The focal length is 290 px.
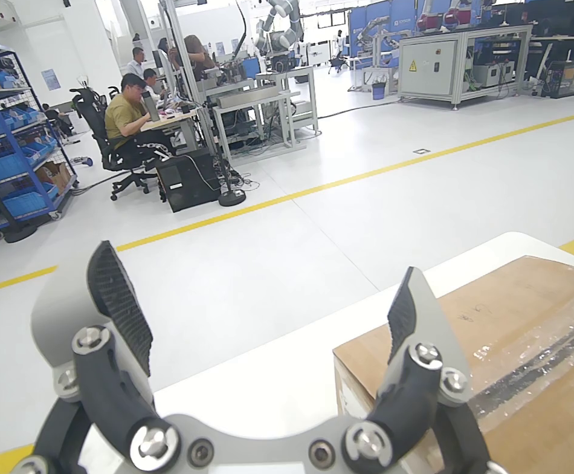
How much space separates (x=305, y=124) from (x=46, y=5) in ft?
17.669

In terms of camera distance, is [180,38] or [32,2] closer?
[180,38]

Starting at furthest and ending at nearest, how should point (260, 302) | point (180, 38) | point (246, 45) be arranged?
point (246, 45), point (180, 38), point (260, 302)

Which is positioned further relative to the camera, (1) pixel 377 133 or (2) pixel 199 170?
(1) pixel 377 133

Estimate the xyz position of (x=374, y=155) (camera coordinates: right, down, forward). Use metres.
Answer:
(0.882, -0.828, 3.017)

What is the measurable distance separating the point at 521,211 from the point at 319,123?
3267 millimetres

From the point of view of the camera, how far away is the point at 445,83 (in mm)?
3882

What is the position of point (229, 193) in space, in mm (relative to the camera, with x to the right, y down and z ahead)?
(-522, -390, 2605)

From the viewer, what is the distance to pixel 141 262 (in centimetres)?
197.6

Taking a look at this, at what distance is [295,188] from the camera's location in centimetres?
263.3

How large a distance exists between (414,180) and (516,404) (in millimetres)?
2389

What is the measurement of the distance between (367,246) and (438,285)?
1201 millimetres

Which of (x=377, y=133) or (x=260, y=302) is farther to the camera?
(x=377, y=133)

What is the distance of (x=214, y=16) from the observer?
16.332 feet

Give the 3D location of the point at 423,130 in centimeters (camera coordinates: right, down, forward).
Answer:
(155.4, -120.9, 339.9)

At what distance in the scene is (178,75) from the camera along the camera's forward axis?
3421mm

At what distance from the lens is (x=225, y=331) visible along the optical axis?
1.373 m

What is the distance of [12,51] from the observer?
2.945 meters

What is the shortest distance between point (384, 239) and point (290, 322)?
82.1 cm

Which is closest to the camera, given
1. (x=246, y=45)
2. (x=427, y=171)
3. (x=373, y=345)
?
(x=373, y=345)

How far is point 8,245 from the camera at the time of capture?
2.482 metres

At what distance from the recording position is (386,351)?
0.988ft

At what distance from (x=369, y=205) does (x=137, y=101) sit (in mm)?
2544
